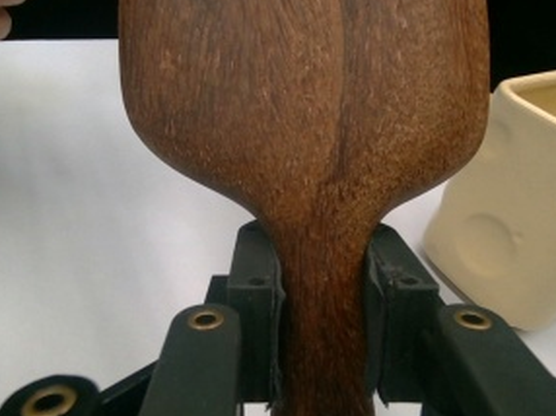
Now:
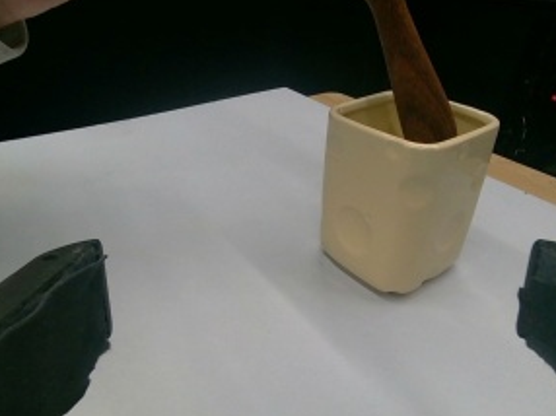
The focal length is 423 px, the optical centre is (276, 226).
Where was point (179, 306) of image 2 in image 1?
hidden
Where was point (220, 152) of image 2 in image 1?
hidden
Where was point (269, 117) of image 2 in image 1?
hidden
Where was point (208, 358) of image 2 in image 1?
hidden
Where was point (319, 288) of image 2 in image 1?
hidden
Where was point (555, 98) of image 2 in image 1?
out of view
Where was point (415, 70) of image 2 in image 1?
moved
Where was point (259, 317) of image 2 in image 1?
hidden
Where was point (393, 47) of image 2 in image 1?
moved
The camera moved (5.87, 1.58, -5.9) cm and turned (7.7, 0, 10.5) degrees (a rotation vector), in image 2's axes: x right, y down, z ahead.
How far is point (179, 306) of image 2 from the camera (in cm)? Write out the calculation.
In image 1: hidden, so can't triangulate
Depth by eye: about 27.4 cm
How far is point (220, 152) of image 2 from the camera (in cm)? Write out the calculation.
In image 1: hidden, so can't triangulate
Depth by eye: about 47.0 cm
